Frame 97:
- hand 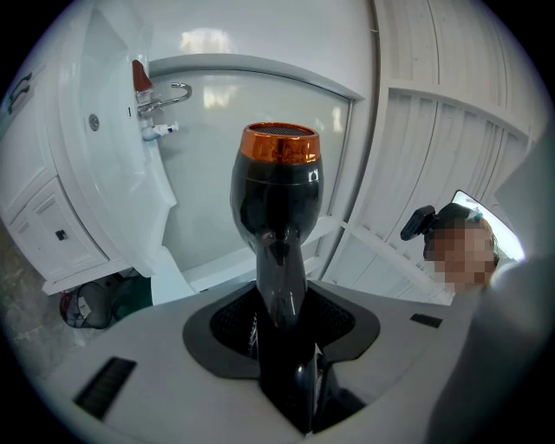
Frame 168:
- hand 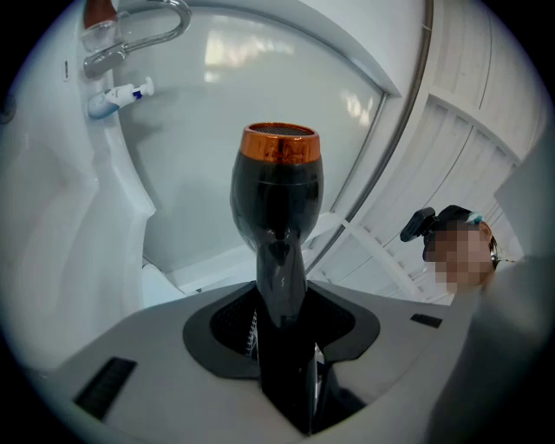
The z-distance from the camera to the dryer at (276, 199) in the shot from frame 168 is 0.09 m.
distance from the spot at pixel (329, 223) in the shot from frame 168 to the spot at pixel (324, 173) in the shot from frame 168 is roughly 0.87 m
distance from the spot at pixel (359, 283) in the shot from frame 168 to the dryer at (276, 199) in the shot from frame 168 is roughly 2.97 m
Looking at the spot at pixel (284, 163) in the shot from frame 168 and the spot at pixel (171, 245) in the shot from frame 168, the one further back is the spot at pixel (171, 245) in the shot from frame 168.
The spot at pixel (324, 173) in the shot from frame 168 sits 1.16 m from the camera.
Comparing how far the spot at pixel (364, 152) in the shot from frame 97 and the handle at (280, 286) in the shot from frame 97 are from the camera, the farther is the spot at pixel (364, 152) in the shot from frame 97.
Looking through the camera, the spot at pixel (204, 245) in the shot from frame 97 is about 1.12 m away.
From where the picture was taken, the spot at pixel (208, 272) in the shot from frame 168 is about 1.05 m away.
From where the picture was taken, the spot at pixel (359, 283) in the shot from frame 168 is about 2.22 m away.
